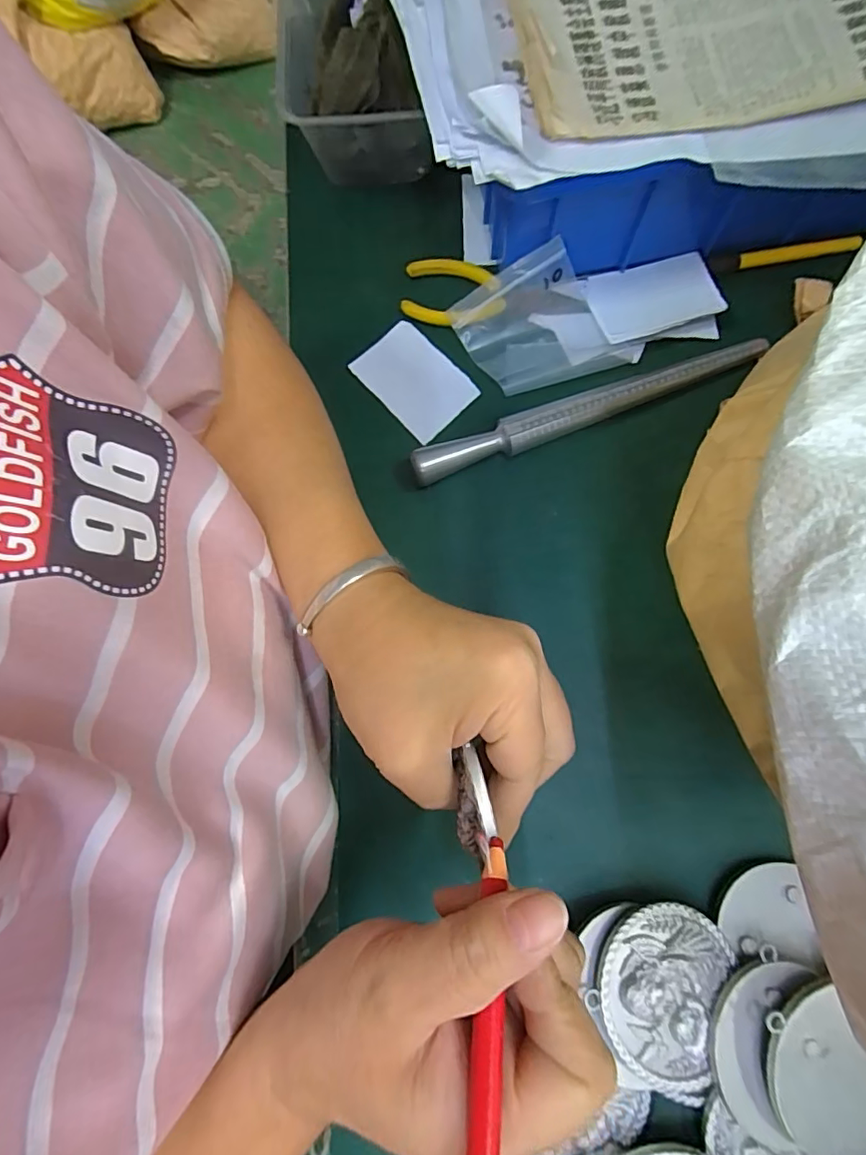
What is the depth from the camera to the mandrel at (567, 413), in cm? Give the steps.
Edges: (412, 472), (768, 345)
Actual span across the view ≈ 23.8 cm
Span in pixels = √((768 − 412)² + (472 − 345)²) = 378 px
Focal length ≈ 520 px
Depth = focal length × actual span / span in pixels = 520 × 23.8 / 378 = 32.7 cm
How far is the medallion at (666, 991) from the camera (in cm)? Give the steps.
Edges: (671, 902), (671, 1100)
Actual span across the view ≈ 9.6 cm
Span in pixels = 1100 − 902 = 198 px
Depth = focal length × actual span / span in pixels = 520 × 9.6 / 198 = 25.2 cm
